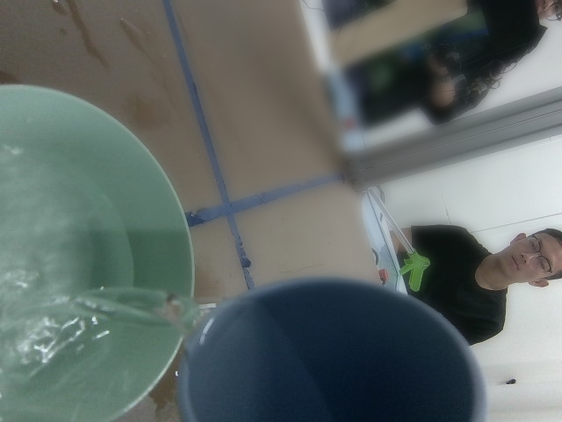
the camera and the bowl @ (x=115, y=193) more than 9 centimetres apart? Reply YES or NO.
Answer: YES.
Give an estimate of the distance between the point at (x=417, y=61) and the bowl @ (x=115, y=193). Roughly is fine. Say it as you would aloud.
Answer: One hundred fifty centimetres.
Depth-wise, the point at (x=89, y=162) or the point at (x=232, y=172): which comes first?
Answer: The point at (x=89, y=162).
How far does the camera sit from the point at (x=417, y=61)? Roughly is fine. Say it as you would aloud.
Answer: One hundred forty-eight centimetres.
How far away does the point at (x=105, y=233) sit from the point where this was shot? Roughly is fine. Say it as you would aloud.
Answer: Twenty centimetres.
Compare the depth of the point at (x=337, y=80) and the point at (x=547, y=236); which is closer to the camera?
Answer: The point at (x=337, y=80).
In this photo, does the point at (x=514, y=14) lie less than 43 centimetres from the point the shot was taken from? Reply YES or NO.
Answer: NO.
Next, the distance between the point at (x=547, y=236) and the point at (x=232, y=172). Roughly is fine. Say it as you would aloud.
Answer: One hundred fifty-two centimetres.
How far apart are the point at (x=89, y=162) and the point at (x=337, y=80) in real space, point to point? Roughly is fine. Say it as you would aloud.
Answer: Ninety-nine centimetres.
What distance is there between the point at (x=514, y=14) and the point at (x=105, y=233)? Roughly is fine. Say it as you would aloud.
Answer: One hundred twenty-four centimetres.
